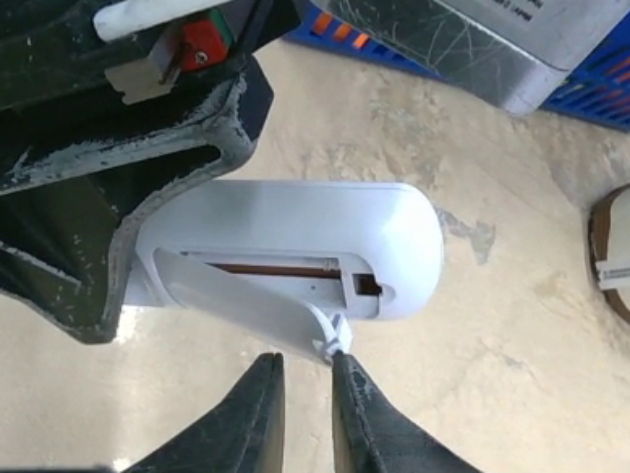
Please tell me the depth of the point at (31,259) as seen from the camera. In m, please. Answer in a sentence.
Looking through the camera, the point at (31,259) is about 0.162 m away.
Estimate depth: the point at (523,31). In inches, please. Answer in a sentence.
The point at (523,31) is at a depth of 3.6 in.
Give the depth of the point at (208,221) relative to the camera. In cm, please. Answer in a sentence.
The depth of the point at (208,221) is 16.8 cm.
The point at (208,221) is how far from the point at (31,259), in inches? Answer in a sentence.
The estimated distance from the point at (208,221) to the point at (31,259) is 1.8 in.
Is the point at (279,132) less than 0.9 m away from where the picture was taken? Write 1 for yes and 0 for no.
1
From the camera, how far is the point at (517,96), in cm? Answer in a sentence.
The range from the camera to the point at (517,96) is 9.7 cm.
